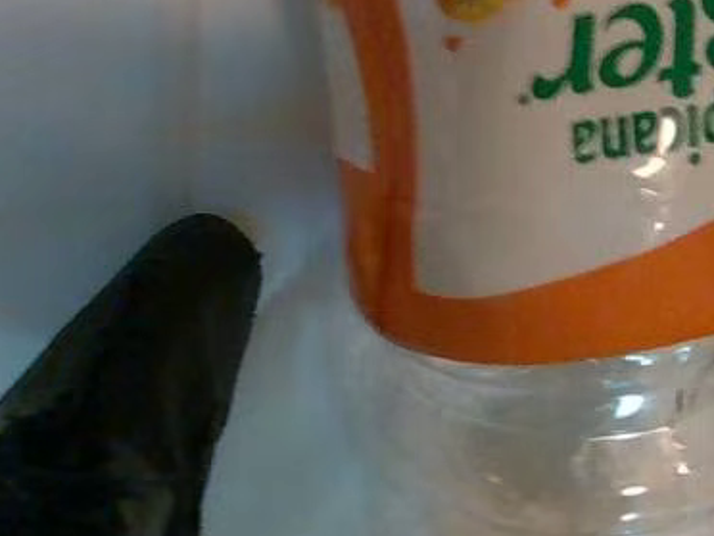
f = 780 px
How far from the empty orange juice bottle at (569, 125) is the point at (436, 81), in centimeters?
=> 1.2cm
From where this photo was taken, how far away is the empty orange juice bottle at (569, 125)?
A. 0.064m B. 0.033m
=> A.
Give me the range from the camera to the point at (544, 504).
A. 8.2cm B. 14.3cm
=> A.
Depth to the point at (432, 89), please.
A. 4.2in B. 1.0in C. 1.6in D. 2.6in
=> D.
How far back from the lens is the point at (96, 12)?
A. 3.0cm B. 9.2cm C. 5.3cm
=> B.
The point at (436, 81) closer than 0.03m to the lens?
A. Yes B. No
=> B.
